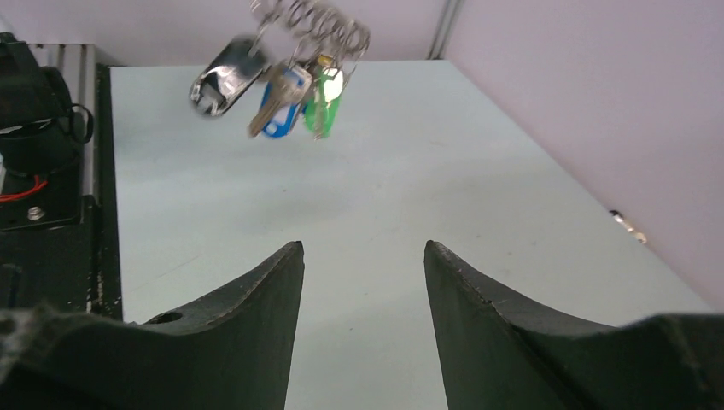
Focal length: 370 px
> The silver key at (290,80), left of the hand or right of it? Reply in plain English.
Left, judging by the image.
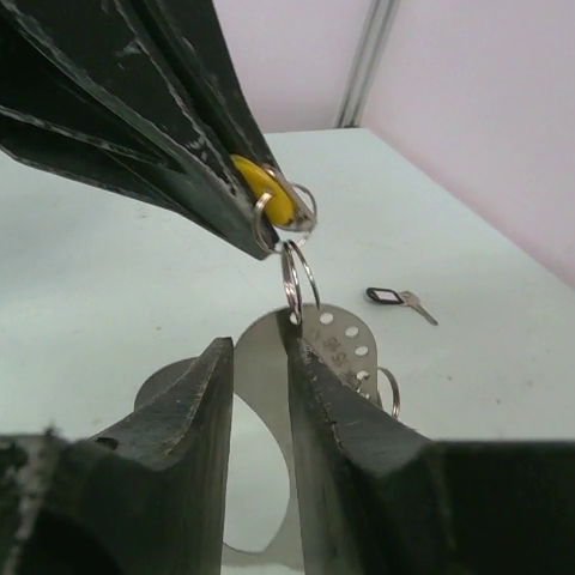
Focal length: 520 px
> The key at (382,296), left of the hand or right of it? Reply in plain English.
Right, judging by the image.
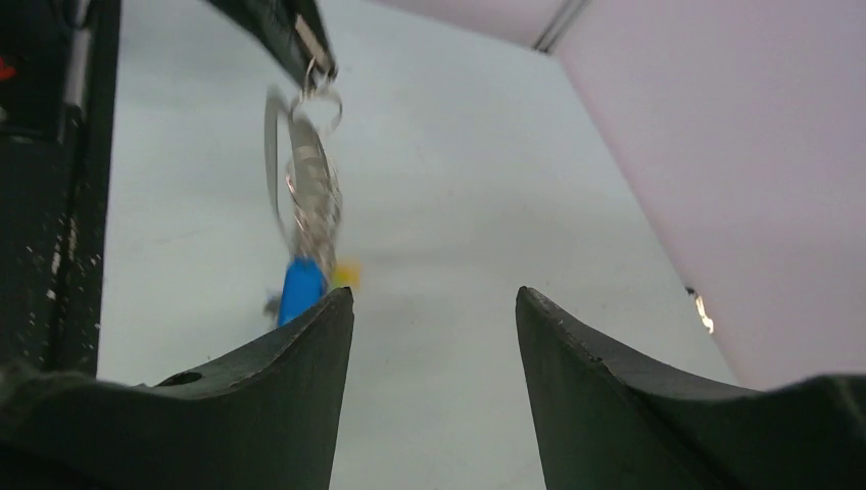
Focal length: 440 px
> The yellow tag, left of the hand or right of it? Reply in plain English.
Left, judging by the image.
